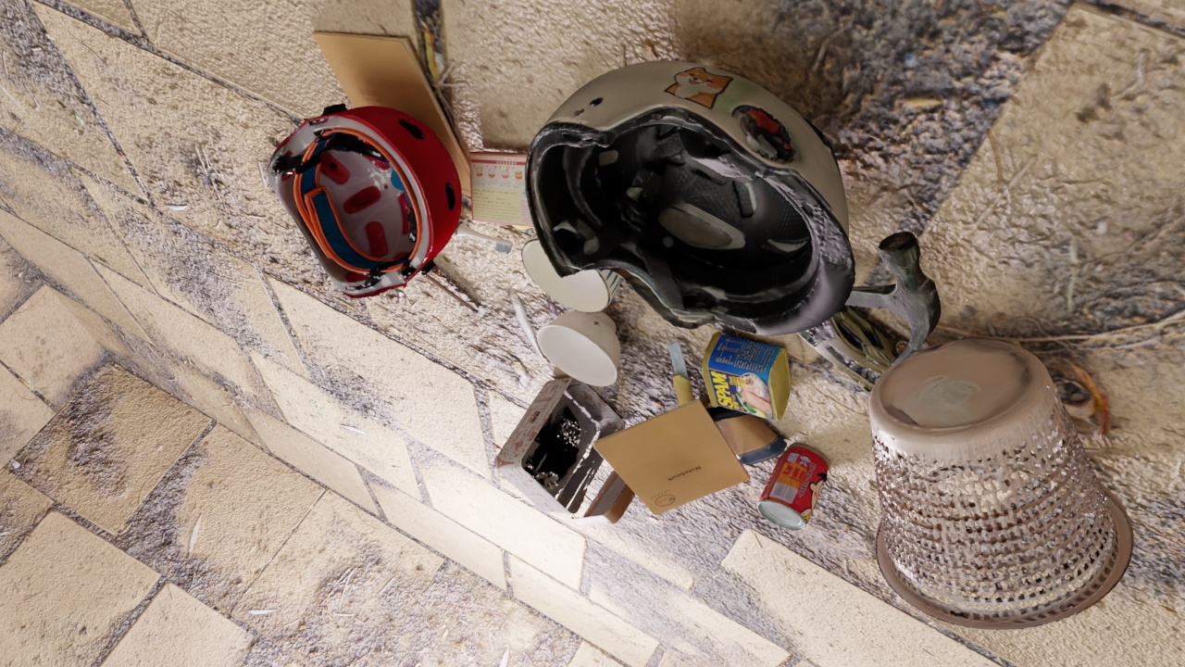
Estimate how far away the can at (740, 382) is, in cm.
98.7
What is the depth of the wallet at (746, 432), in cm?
112.3
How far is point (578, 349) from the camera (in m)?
1.070
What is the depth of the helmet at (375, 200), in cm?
96.0
